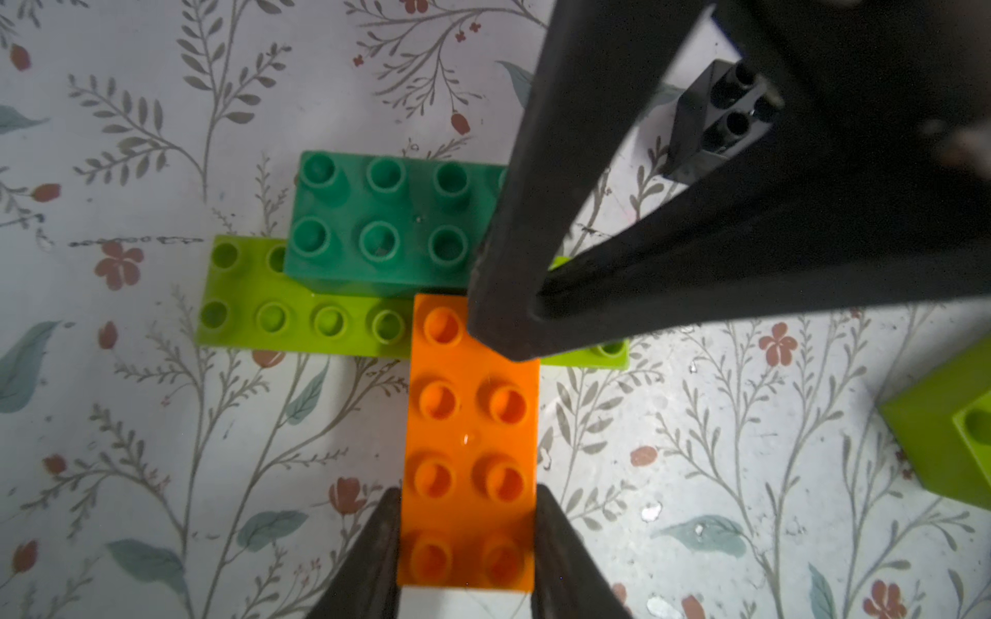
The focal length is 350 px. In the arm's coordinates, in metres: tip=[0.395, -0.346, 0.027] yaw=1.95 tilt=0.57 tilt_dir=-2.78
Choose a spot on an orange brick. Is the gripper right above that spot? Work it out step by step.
Orange brick: at (471, 439)
Going straight down, the gripper lands at: (472, 501)
Error right in the picture ~ 0.000 m
Error up in the picture ~ 0.018 m
Picture right, in the arm's axes = (cos(yaw), sin(yaw)) = (cos(1.95), sin(1.95)) = (-0.370, 0.929)
Picture up, in the arm's axes = (-sin(yaw), cos(yaw)) = (-0.929, -0.370)
Move = error right * picture right + error up * picture up = 0.000 * (-0.370, 0.929) + 0.018 * (-0.929, -0.370) = (-0.017, -0.007) m
New position = tip + move = (0.395, -0.346) + (-0.017, -0.007) = (0.378, -0.353) m
Length of the move = sqrt((-0.017)**2 + (-0.007)**2) = 0.018 m
Lined up (within 0.02 m)? 0.018 < 0.02, so yes
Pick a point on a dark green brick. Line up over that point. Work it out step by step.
Dark green brick: at (386, 225)
Going straight down, the gripper lands at: (472, 501)
Error right in the picture ~ -0.021 m
Error up in the picture ~ 0.067 m
Picture right, in the arm's axes = (cos(yaw), sin(yaw)) = (cos(1.95), sin(1.95)) = (-0.370, 0.929)
Picture up, in the arm's axes = (-sin(yaw), cos(yaw)) = (-0.929, -0.370)
Move = error right * picture right + error up * picture up = -0.021 * (-0.370, 0.929) + 0.067 * (-0.929, -0.370) = (-0.054, -0.044) m
New position = tip + move = (0.395, -0.346) + (-0.054, -0.044) = (0.341, -0.390) m
Length of the move = sqrt((-0.054)**2 + (-0.044)**2) = 0.070 m
Lined up already (within 0.02 m)? 0.070 >= 0.02, so no
